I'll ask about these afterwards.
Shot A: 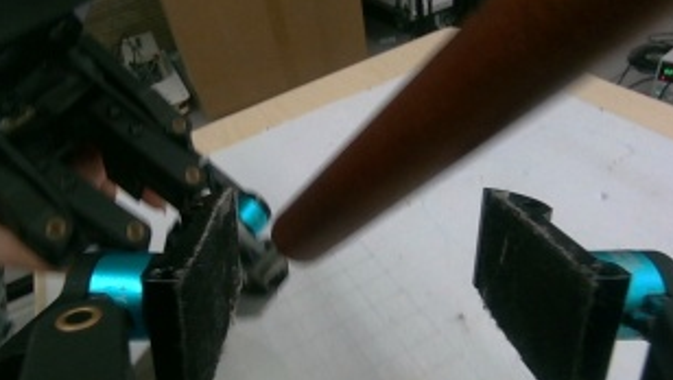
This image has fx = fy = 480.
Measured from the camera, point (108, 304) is 65 millimeters away.
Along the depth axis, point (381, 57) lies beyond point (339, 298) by 309 millimeters.
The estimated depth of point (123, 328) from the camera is 62 millimeters.
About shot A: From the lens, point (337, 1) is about 1906 millimeters away.
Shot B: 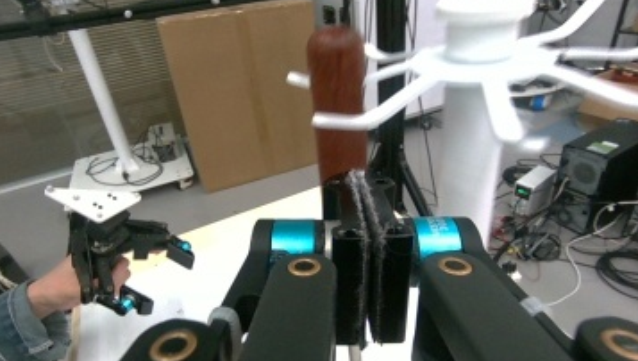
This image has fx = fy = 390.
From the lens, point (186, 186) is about 2203 millimeters away.
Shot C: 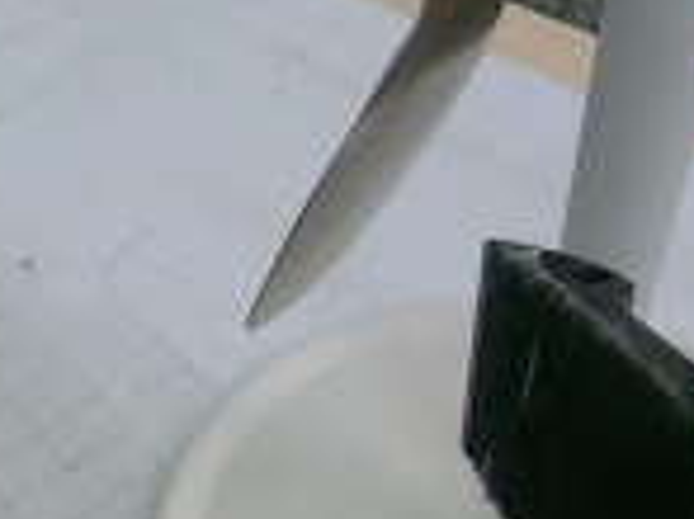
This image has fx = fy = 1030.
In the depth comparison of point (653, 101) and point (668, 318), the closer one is point (653, 101).
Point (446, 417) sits 328 millimeters from the camera.
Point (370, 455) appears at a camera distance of 316 millimeters.
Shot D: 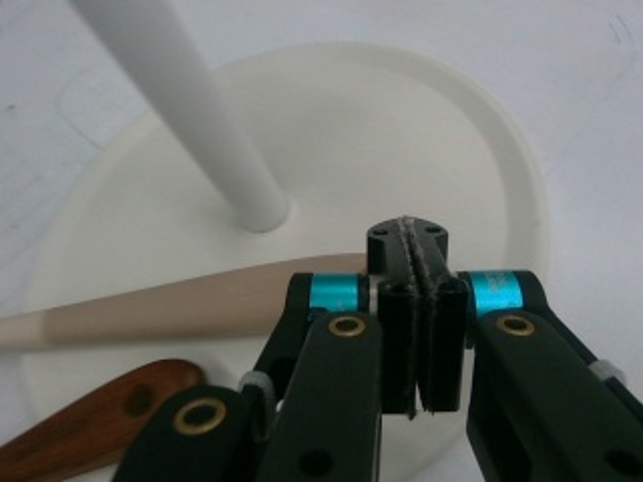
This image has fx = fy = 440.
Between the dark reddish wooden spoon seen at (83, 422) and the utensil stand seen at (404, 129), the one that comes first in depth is the dark reddish wooden spoon.
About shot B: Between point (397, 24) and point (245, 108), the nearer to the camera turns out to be point (397, 24).
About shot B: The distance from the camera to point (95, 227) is 434 millimeters.
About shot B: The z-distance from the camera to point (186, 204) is 2060 millimeters.
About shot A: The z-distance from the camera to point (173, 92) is 1966 millimeters.
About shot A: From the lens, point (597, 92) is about 474 millimeters away.
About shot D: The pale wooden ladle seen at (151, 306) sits 150 millimeters from the camera.
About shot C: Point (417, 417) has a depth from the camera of 328 millimeters.
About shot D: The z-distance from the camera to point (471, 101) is 177 millimeters.
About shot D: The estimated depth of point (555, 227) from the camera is 151 millimeters.
